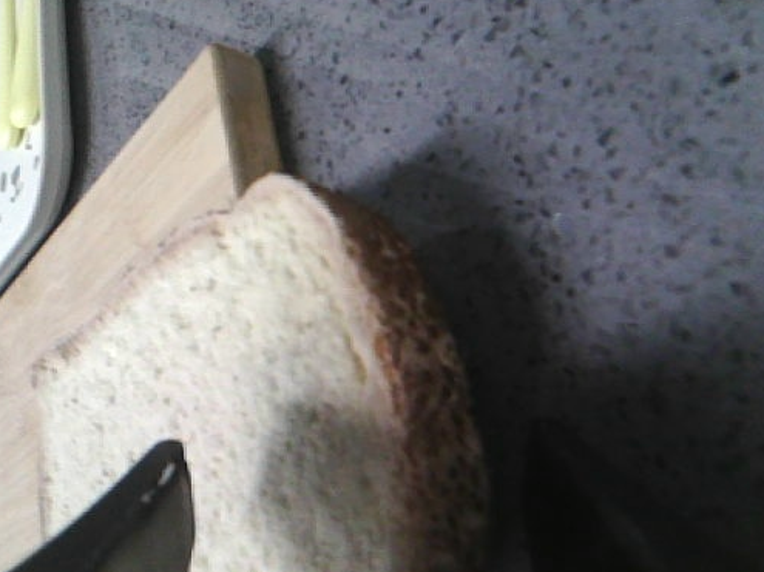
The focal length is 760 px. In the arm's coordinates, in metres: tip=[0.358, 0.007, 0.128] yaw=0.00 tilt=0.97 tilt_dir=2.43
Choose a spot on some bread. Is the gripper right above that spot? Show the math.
Bread: at (281, 344)
Spot straight below the gripper: (369, 489)
Error right in the image ~ -0.019 m
Error up in the image ~ 0.024 m
Image right, in the arm's axes = (cos(yaw), sin(yaw)) = (cos(0.00), sin(0.00)) = (1.000, 0.000)
Image up, in the arm's axes = (-sin(yaw), cos(yaw)) = (0.000, 1.000)
Move = error right * image right + error up * image up = -0.019 * (1.000, 0.000) + 0.024 * (0.000, 1.000) = (-0.019, 0.024) m
Target = tip + move = (0.358, 0.007) + (-0.019, 0.024) = (0.339, 0.031) m
Length of the move = sqrt((-0.019)**2 + 0.024**2) = 0.031 m
Lined up (within 0.02 m)? 0.031 >= 0.02, so no
